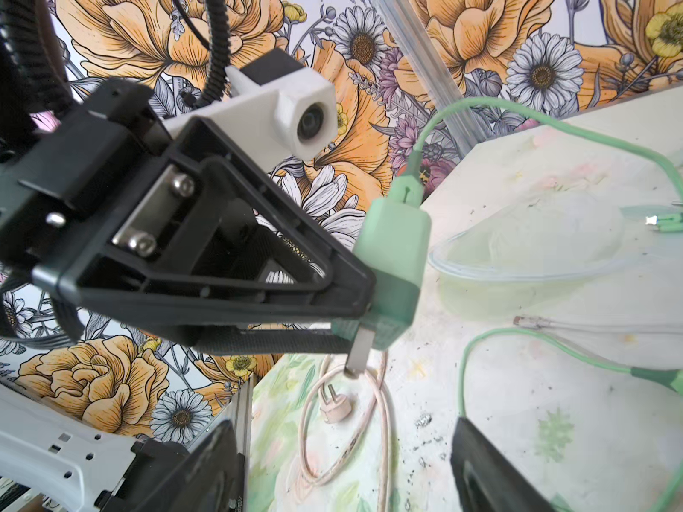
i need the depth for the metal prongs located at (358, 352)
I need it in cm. 10.3
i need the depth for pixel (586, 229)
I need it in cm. 28.9
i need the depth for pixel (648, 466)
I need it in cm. 15.1
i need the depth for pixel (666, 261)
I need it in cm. 21.8
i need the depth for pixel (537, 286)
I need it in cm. 28.1
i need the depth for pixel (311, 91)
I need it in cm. 14.3
